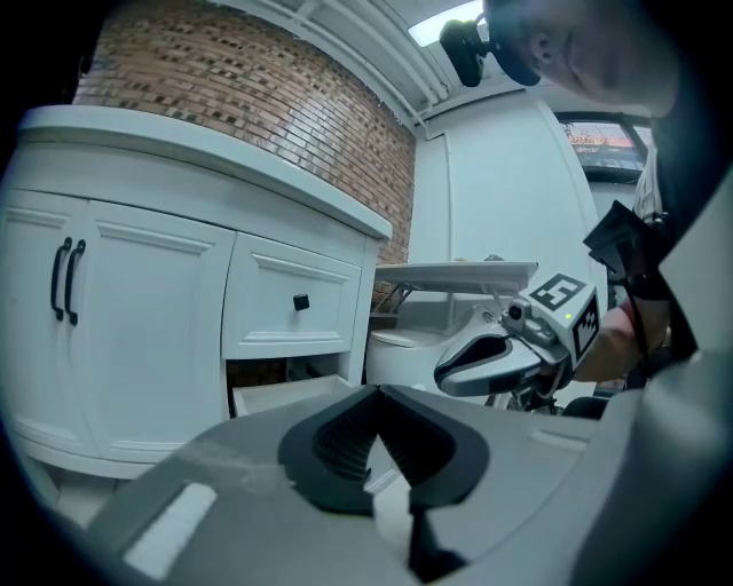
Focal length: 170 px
<question>Does this frame include the drawer? Reply YES or NO.</question>
<answer>YES.</answer>
<question>Straight-line distance, the spot at x=308, y=259 to the spot at x=308, y=276 (inches)?</question>
<answer>1.4 inches.</answer>
